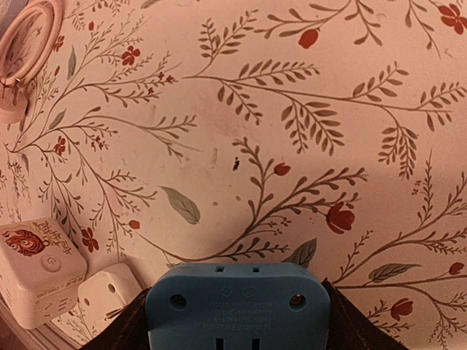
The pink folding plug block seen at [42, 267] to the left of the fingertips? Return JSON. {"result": true}
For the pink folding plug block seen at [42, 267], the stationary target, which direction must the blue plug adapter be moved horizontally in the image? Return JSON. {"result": "left"}
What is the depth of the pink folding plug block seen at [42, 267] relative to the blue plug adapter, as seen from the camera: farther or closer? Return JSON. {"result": "farther"}
